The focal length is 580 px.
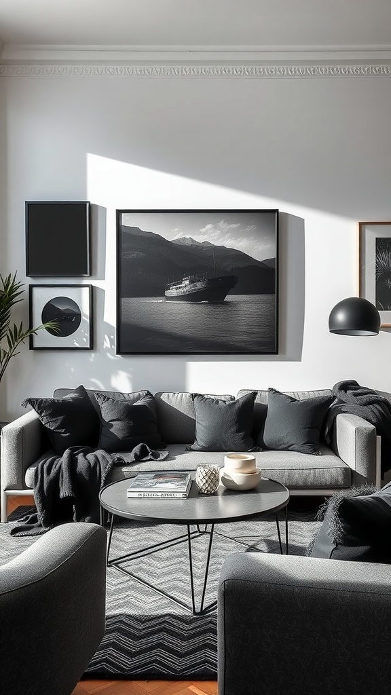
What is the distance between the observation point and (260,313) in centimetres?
441

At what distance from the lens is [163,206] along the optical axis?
443 cm

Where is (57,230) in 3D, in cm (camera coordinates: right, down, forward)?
(-104, -88, 439)

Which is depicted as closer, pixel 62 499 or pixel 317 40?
pixel 62 499

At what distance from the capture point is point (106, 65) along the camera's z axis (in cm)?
439

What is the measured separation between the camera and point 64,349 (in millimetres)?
4426

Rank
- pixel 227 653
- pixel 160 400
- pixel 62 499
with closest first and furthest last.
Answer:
1. pixel 227 653
2. pixel 62 499
3. pixel 160 400

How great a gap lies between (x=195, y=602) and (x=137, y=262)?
2.62m

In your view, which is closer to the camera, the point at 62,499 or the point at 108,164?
the point at 62,499

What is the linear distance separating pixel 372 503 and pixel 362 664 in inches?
15.3

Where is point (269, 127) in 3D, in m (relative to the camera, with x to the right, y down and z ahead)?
(0.56, -1.66, 4.40)

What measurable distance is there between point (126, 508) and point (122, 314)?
220 cm

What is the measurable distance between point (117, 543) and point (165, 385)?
145cm

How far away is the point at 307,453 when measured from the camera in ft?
12.3

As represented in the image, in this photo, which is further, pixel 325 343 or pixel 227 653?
pixel 325 343

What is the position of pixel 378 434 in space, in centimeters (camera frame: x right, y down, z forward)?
(120, 57, 382)

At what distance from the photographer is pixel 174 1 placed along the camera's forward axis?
3748 mm

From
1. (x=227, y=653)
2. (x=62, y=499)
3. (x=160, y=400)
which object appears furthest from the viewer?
(x=160, y=400)

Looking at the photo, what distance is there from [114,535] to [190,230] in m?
2.26

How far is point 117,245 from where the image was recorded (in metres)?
4.41

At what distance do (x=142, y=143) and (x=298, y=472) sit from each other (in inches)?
105

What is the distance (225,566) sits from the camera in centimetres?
152

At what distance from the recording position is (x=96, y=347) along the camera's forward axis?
4.45 metres
